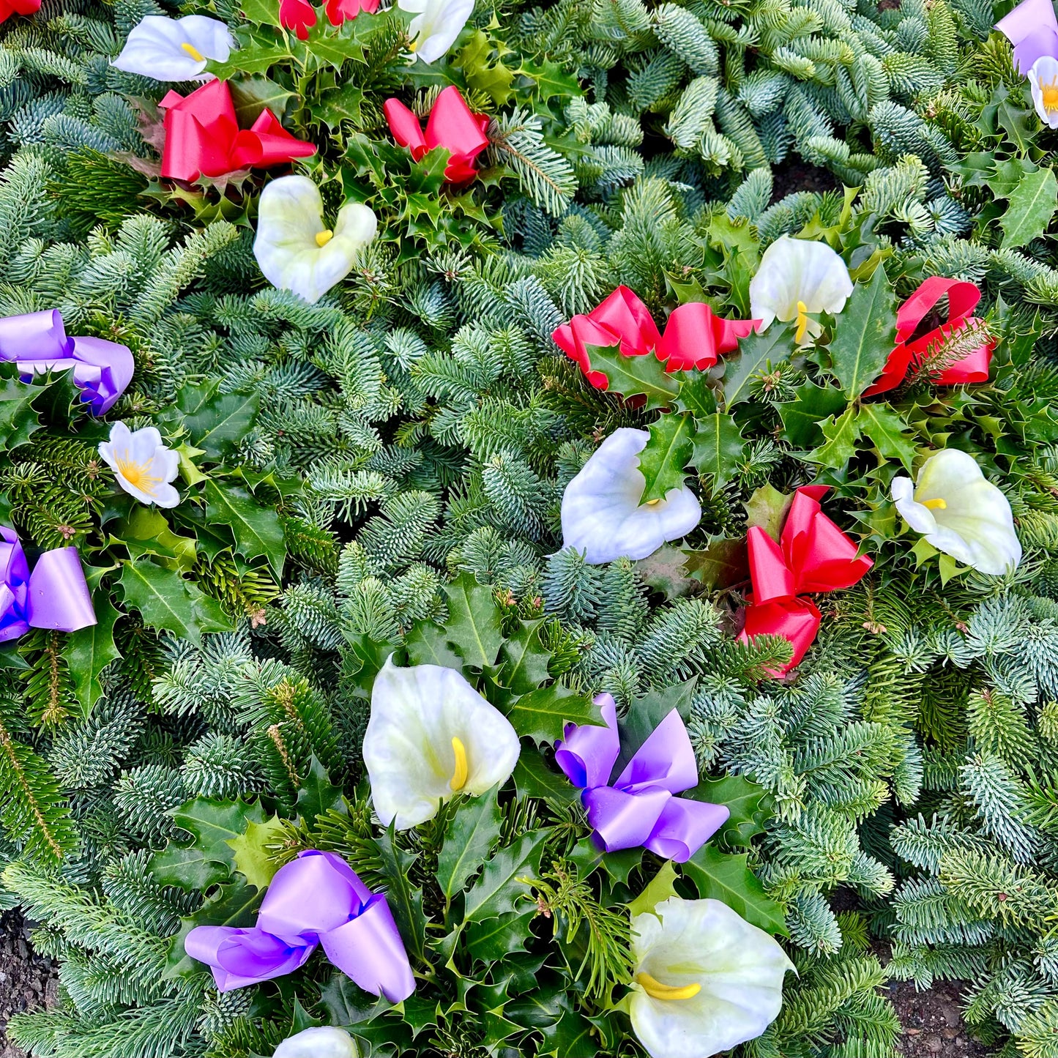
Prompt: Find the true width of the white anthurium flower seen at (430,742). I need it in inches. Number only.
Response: 3.4

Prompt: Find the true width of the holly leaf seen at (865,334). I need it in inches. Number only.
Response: 1.5

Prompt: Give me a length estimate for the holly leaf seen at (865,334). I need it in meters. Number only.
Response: 0.084

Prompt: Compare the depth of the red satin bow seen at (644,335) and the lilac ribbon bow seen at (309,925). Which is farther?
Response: red satin bow

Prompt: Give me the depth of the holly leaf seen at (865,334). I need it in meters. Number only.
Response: 0.939

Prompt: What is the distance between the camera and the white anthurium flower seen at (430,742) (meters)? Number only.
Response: 0.816

